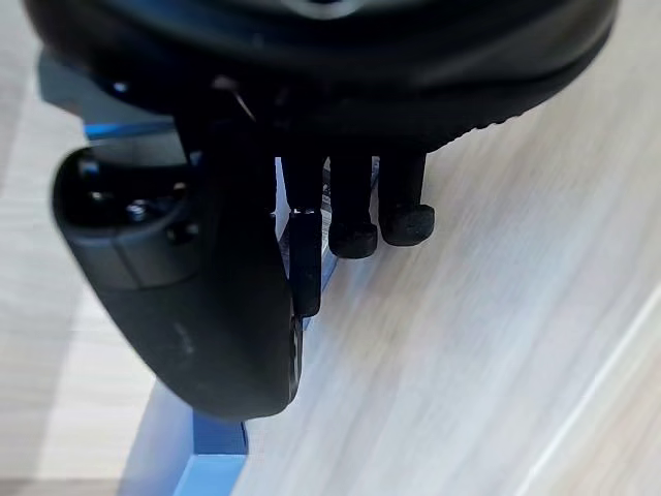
So how far is the spot at pixel (x=503, y=302) from the shelf board near (x=465, y=362) in cm? Answer in JSON.
Answer: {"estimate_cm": 2.6}
Of the spot at pixel (x=515, y=217) and the spot at pixel (x=370, y=268), is the latter farther from the camera? Answer in JSON.
Answer: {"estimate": true}
What depth does the camera see the shelf board near (x=465, y=362) at in cm? Answer in JSON.
Answer: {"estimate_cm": 11.4}
Find the depth of the spot at pixel (x=610, y=127). In cm, please. Answer in JSON.
Answer: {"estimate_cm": 9.2}
does the spot at pixel (x=510, y=458) sit closer to the lens than the spot at pixel (x=124, y=398) does
Answer in JSON.
Answer: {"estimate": true}
Please compute the straight-line distance between the spot at pixel (x=515, y=217) and the spot at pixel (x=510, y=458). In cm, please. Answer in JSON.
Answer: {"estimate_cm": 8.1}
What's the distance to the spot at pixel (x=533, y=146) from the camera position in cm? Answer in JSON.
Answer: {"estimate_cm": 10.4}
Estimate the distance from the camera to the spot at pixel (x=503, y=302). In cm, please. Answer in JSON.
Answer: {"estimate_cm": 10.8}
